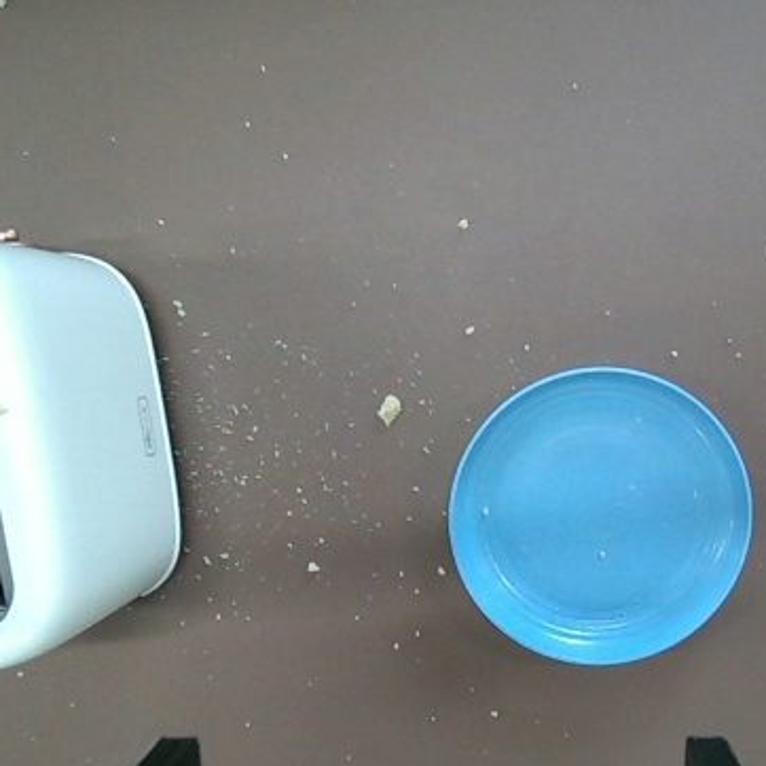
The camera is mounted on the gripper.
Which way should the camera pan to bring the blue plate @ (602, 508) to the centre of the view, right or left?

right

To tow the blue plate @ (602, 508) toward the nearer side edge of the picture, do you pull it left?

no

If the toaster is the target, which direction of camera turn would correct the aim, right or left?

left

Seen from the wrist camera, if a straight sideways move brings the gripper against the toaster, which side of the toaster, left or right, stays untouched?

left

